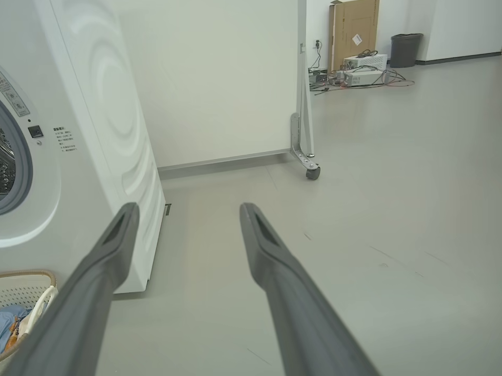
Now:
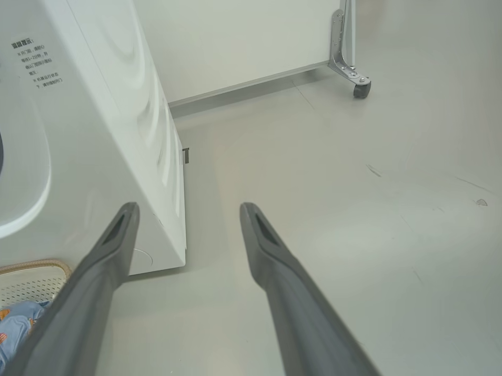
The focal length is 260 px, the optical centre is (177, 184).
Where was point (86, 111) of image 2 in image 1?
[87, 168]
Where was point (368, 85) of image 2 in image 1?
[316, 170]
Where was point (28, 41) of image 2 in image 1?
[62, 128]
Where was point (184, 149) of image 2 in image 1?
[167, 204]
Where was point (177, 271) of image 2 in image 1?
[138, 296]
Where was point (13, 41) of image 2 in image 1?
[54, 127]
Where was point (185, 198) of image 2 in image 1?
[159, 242]
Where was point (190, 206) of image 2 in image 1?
[161, 249]
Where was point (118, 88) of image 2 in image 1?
[112, 155]
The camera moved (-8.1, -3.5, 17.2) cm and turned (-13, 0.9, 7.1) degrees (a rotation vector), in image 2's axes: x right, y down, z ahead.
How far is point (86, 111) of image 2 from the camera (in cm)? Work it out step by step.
Same point in image 1: (87, 168)
Lens distortion: small
Corrected for the turn = (87, 168) rotated by (13, -0.9, -7.1) degrees = (74, 119)
Disparity in x = 74 − 86 = -12 px
Pixels from centre = 74 − 177 = -103 px
Depth = (focal length × move right − pixels from centre × move ahead) ÷ disparity = (260 × (-8.1) − (-103) × 17.2) ÷ (-12) = (-2106 − (-1771.6)) ÷ (-12) = -334.4 ÷ (-12) = 27.9 cm
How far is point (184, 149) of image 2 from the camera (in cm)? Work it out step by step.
Same point in image 1: (167, 204)
Lens distortion: small
Corrected for the turn = (167, 204) rotated by (13, -0.9, -7.1) degrees = (162, 146)
Disparity in x = 162 − 184 = -22 px
Pixels from centre = 162 − 177 = -15 px
Depth = (focal length × move right − pixels from centre × move ahead) ÷ disparity = (260 × (-8.1) − (-15) × 17.2) ÷ (-22) = (-2106 − (-258)) ÷ (-22) = -1848 ÷ (-22) = 84.0 cm
